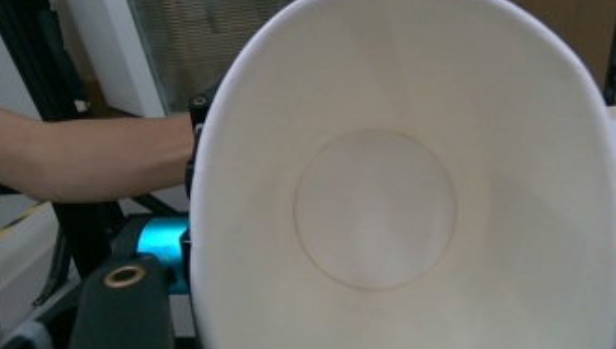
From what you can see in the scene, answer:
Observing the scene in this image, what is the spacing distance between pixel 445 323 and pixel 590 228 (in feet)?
0.12

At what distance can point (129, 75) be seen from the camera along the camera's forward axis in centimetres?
209.5

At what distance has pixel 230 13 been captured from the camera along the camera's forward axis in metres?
2.00

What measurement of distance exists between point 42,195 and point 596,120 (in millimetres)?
471

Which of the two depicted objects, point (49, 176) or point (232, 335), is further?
point (49, 176)

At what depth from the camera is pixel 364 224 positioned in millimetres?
104

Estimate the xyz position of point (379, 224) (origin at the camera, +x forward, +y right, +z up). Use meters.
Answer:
(0.103, 0.019, -0.013)

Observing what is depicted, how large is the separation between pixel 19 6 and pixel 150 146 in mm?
1195

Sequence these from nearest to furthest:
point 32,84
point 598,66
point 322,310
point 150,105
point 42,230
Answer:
point 322,310 < point 32,84 < point 42,230 < point 598,66 < point 150,105

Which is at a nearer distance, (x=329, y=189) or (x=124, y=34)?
(x=329, y=189)

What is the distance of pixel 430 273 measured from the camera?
10.4cm

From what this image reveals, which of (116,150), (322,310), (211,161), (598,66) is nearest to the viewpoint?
(211,161)

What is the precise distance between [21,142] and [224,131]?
42.1cm

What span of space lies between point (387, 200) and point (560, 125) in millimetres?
43

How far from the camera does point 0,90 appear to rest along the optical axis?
1.75 metres

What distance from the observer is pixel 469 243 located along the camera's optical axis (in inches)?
3.75

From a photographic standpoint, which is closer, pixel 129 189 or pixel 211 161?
pixel 211 161

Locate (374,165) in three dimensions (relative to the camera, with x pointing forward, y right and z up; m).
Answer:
(0.102, 0.017, 0.002)

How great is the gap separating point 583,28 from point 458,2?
2.13 metres

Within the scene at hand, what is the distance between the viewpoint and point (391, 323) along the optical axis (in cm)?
9.5

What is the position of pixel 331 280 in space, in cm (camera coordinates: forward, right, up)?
(10.5, 0.6, -2.8)

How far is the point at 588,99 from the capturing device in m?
0.07

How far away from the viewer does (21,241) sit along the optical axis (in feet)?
5.10
